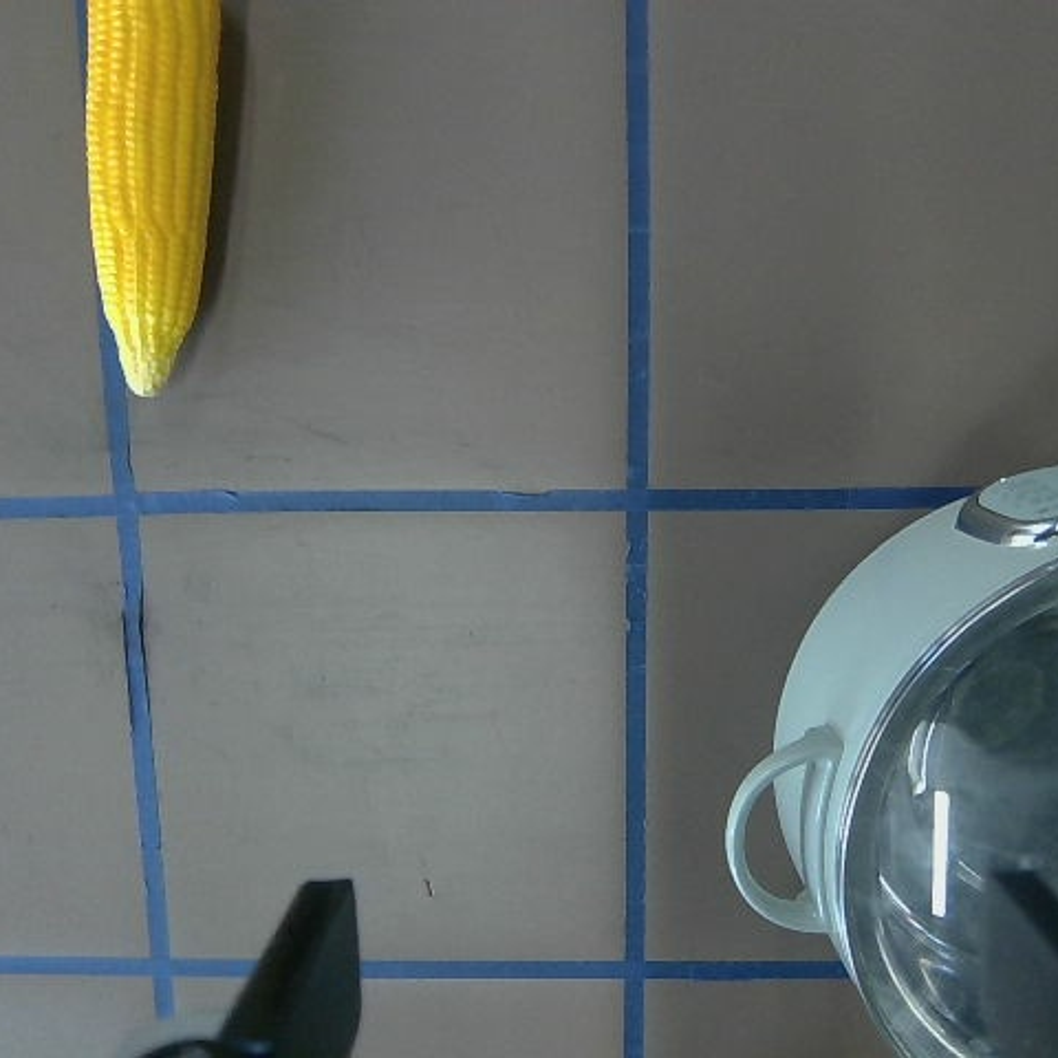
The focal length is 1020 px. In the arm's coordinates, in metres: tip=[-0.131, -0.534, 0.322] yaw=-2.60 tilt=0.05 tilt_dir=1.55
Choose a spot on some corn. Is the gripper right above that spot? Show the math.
Corn: at (150, 54)
Going straight down, the gripper lands at: (626, 553)
Gap right in the picture ≈ -0.190 m
Gap up in the picture ≈ 0.211 m
Picture right, in the arm's axes = (cos(yaw), sin(yaw)) = (cos(-2.60), sin(-2.60)) = (-0.857, -0.516)
Picture up, in the arm's axes = (-sin(yaw), cos(yaw)) = (0.516, -0.857)
Move = gap right * picture right + gap up * picture up = -0.190 * (-0.857, -0.516) + 0.211 * (0.516, -0.857) = (0.272, -0.083) m
New position = tip + move = (-0.131, -0.534) + (0.272, -0.083) = (0.141, -0.617) m
Distance to move = sqrt(0.272^2 + (-0.083)^2) = 0.284 m
Lined up (within 0.02 m)? 0.284 >= 0.02, so no
